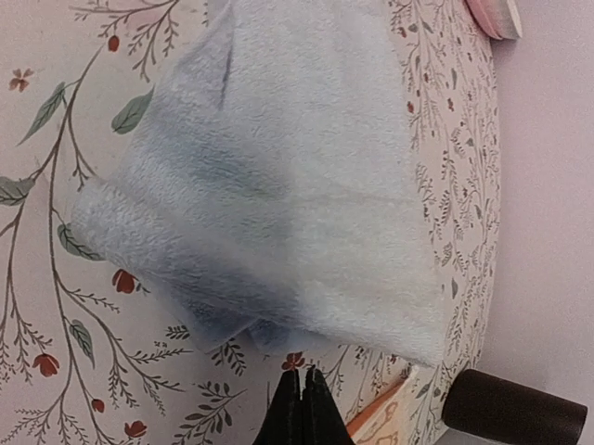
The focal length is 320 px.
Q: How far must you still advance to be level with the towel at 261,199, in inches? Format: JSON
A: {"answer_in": 3.3}
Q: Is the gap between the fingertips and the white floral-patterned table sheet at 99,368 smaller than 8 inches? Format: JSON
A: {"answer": true}
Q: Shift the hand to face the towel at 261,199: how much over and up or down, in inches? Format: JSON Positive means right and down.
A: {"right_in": -0.8, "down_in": -1.2}
